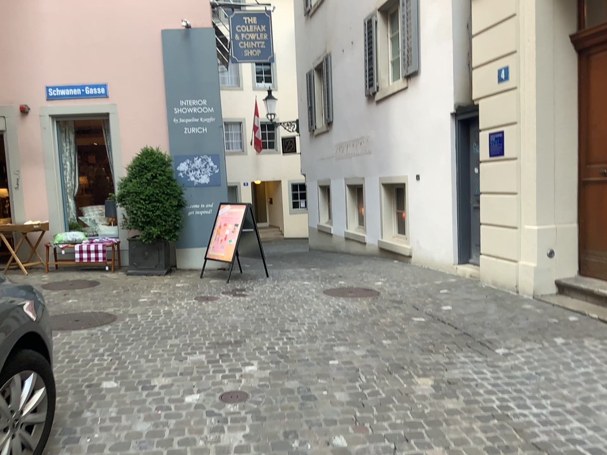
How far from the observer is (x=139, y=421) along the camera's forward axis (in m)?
2.72

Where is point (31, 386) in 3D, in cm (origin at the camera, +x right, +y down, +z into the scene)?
(-122, 72, 230)

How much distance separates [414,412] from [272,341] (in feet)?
4.77

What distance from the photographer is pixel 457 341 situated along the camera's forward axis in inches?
159

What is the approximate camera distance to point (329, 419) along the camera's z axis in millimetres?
2781

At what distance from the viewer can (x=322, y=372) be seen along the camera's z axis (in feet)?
11.2

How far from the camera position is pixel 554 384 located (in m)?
3.27

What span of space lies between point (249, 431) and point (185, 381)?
77 cm

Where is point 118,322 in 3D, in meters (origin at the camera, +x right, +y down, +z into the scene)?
(-1.60, 0.84, 4.48)

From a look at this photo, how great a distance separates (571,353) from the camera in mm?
3764

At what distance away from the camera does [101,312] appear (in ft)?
15.6

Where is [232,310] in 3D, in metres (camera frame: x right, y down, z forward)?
(-0.64, 0.81, 4.92)

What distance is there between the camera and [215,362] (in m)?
3.57

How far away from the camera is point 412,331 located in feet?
14.1
